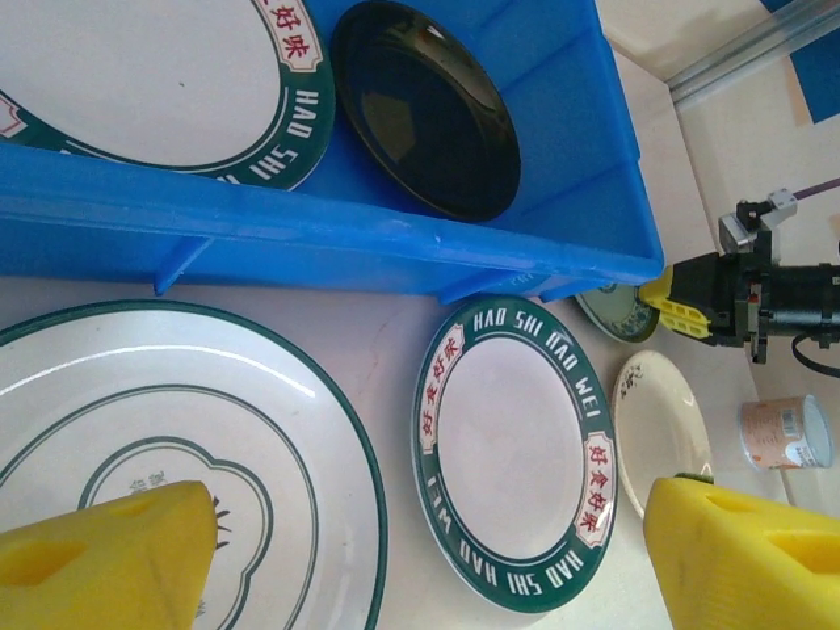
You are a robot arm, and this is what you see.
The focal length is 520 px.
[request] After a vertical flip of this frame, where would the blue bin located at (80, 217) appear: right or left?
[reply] left
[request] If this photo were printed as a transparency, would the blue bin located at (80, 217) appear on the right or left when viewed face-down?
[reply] right
